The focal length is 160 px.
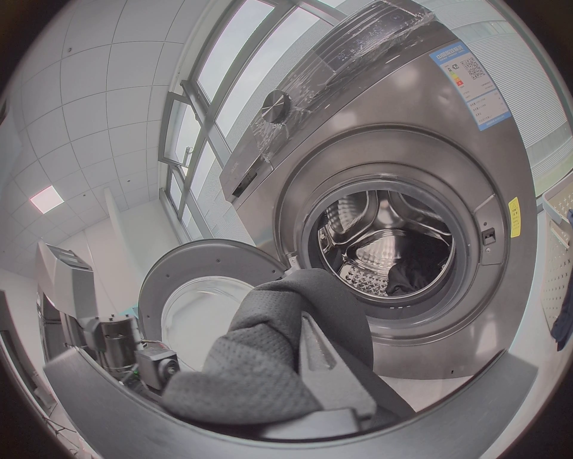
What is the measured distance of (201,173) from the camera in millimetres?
2017

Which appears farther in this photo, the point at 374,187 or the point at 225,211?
the point at 225,211

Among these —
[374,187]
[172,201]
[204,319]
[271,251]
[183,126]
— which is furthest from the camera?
[172,201]

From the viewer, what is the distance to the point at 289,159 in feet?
0.854

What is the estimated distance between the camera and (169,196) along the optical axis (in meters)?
3.314

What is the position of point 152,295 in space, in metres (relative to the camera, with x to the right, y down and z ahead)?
(-0.315, 0.155, 0.274)

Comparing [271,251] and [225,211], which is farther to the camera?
[225,211]

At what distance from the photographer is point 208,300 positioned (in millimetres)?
293

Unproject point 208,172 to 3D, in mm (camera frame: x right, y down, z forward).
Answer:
(-1062, -762, 1879)

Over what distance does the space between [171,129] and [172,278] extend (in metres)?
2.732

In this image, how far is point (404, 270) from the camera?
369 mm

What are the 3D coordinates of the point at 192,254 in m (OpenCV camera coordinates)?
(-0.208, 0.056, 0.309)

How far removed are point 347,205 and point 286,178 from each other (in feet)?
1.090

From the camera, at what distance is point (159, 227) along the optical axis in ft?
10.464

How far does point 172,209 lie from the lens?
3301mm

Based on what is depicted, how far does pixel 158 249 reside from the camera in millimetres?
3037

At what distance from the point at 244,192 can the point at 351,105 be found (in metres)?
0.296

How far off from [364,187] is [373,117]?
0.322ft

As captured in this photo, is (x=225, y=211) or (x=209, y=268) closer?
(x=209, y=268)

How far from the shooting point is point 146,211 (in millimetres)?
3079

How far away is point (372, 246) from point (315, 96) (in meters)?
0.517

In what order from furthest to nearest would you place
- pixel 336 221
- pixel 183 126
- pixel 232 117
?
pixel 183 126, pixel 232 117, pixel 336 221

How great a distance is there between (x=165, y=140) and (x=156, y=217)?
7.187ft
